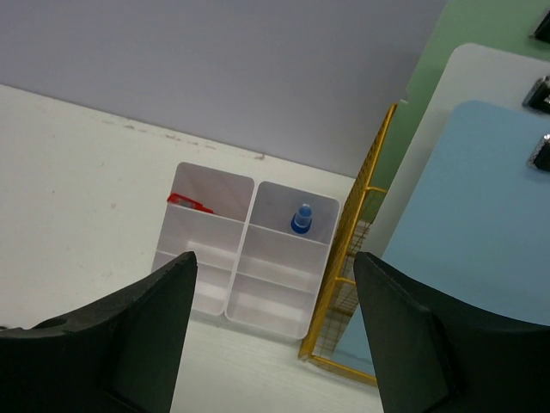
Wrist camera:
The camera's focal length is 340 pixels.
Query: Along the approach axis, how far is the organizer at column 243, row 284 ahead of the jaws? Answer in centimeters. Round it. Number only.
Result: 12
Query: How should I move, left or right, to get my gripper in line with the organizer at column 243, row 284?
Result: left
